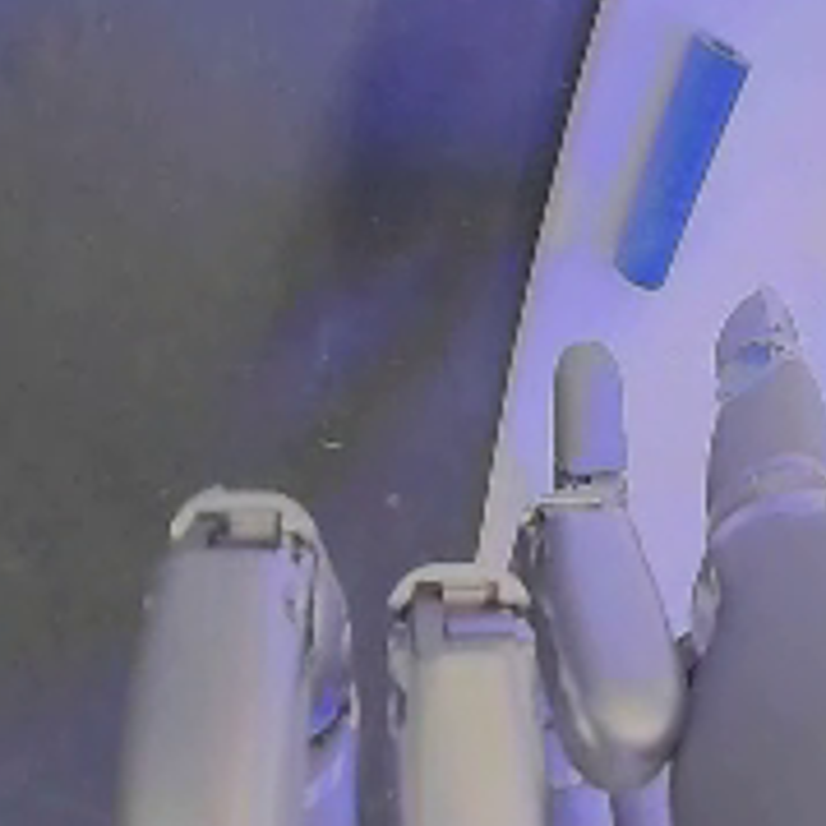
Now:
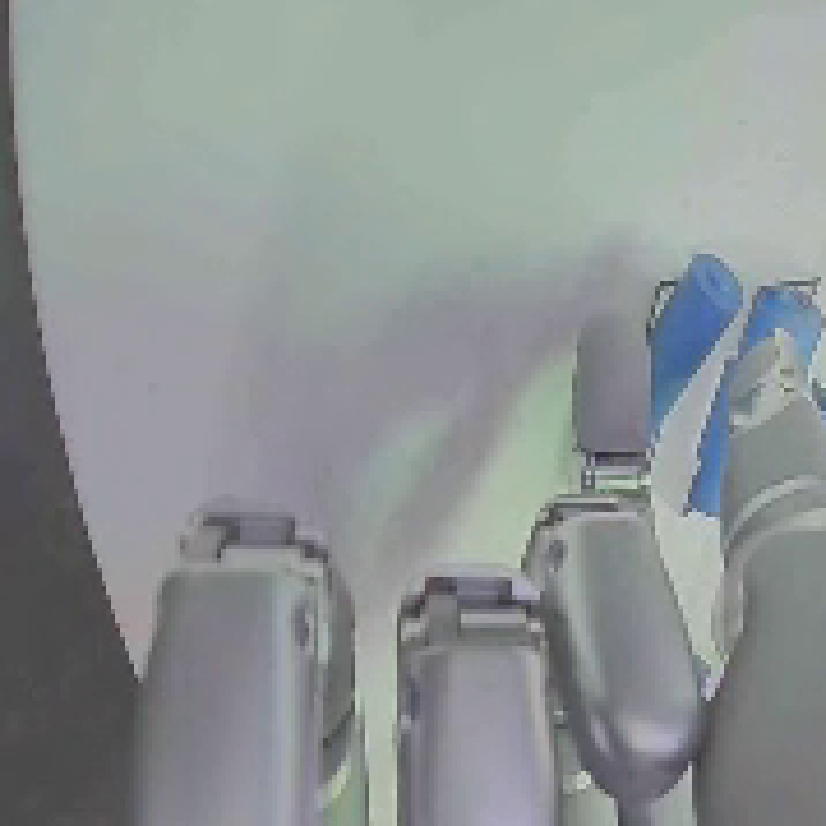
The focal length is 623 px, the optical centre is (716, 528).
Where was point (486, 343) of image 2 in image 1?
[814, 109]
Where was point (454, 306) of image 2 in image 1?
[809, 74]
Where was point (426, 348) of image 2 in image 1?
[788, 93]
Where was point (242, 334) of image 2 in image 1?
[715, 25]
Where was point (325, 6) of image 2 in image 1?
out of view
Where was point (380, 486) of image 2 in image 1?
[731, 178]
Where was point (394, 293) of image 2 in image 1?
[787, 46]
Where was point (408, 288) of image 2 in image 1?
[794, 47]
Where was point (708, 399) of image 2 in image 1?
out of view
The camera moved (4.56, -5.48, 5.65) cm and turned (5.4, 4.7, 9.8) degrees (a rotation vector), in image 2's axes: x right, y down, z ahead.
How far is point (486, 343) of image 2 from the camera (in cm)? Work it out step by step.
Same point in image 1: (814, 109)
Lens distortion: too large to triangulate
Estimated depth ≈ 12.0 cm
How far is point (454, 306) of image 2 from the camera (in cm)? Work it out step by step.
Same point in image 1: (809, 74)
Lens distortion: too large to triangulate
Estimated depth ≈ 10.9 cm
